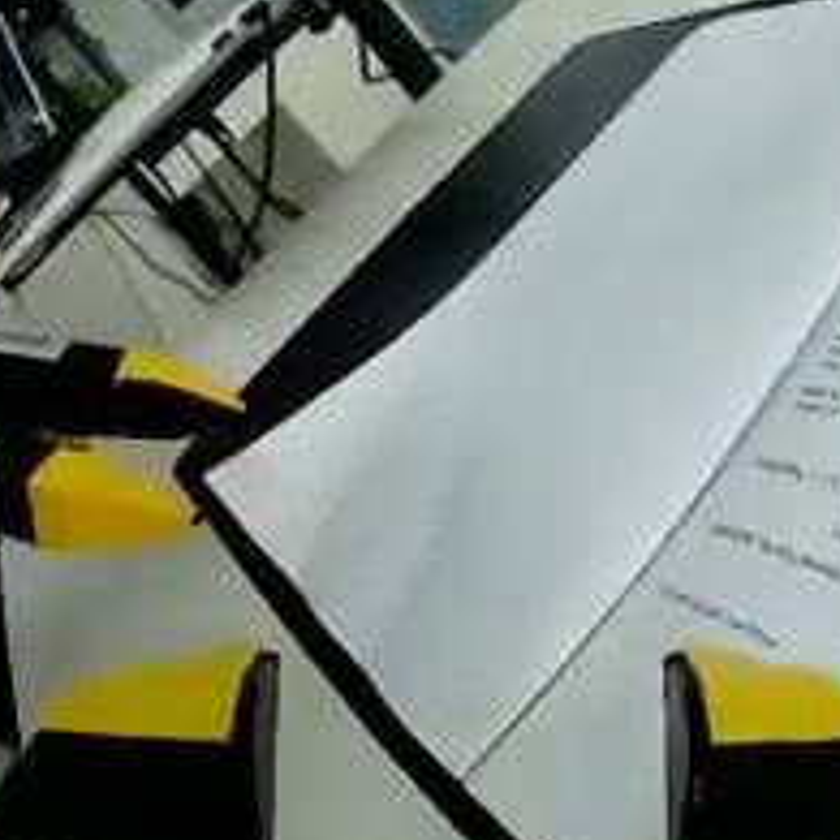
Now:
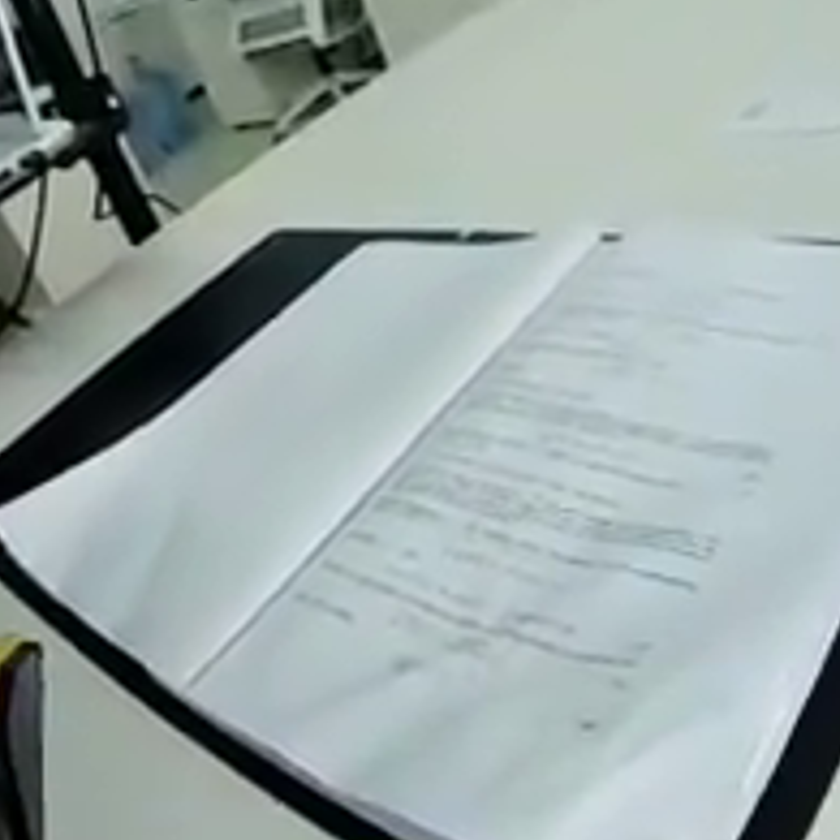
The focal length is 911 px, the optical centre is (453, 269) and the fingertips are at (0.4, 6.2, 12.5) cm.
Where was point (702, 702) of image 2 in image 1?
out of view
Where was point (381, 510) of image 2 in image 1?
[807, 410]
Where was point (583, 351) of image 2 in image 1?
out of view
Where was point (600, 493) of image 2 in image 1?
out of view
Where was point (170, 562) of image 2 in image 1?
[453, 536]
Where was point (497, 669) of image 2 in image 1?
out of view
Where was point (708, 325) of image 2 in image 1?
out of view
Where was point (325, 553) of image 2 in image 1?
[715, 503]
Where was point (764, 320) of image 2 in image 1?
out of view
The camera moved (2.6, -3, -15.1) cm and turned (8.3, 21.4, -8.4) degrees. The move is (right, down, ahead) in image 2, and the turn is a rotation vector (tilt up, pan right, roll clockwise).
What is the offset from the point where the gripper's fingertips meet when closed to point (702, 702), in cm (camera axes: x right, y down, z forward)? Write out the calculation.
In image 1: out of view, so can't triangulate
Depth ≈ 21.3 cm
Right of the camera ≈ 6.5 cm
Down from the camera ≈ 11.3 cm
From the fingertips = (right, down, depth) − fingertips = (6.5, 11.3, 21.3) − (0.4, 6.2, 12.5) = (6.1, 5.1, 8.8) cm
If I closed now, would that point be between the fingertips? no
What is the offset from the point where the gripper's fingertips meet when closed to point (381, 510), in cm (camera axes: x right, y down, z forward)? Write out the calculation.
In image 1: (807, 410)
Lens distortion: noticeable, but triangulation still works here
Corrected for the turn = (807, 410) rotated by (-8.3, -21.4, 8.4) degrees = (424, 561)
Disparity in y = 561 − 510 = 51 px
Pixels from centre = 561 − 269 = 292 px
Depth = (focal length × move down − pixels from centre × move ahead) / disparity = (911 × (-3) − 292 × (-15.1)) / 51 = (-2733 − (-4409.2)) / 51 = 1676.2 / 51 = 32.9 cm
Right of the camera ≈ -2.7 cm
Down from the camera ≈ 9.0 cm
From the fingertips = (right, down, depth) − fingertips = (-2.7, 9.0, 32.9) − (0.4, 6.2, 12.5) = (-3.1, 2.8, 20.4) cm
If I closed now, would that point be between the fingertips? no
